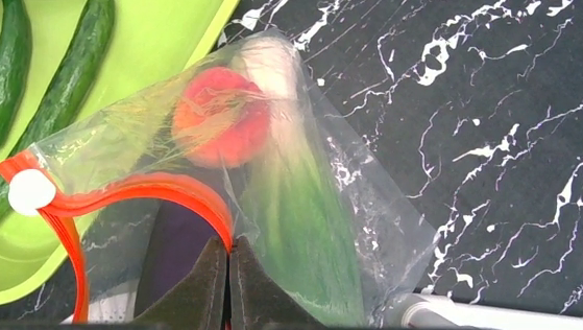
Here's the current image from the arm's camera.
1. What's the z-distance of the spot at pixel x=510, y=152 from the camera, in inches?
16.1 in
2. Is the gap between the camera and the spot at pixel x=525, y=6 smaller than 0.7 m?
yes
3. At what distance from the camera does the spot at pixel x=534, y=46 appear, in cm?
41.8 cm
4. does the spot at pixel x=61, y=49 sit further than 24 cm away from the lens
yes
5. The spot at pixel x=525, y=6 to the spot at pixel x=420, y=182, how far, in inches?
7.0 in
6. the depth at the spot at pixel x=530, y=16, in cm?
41.9 cm
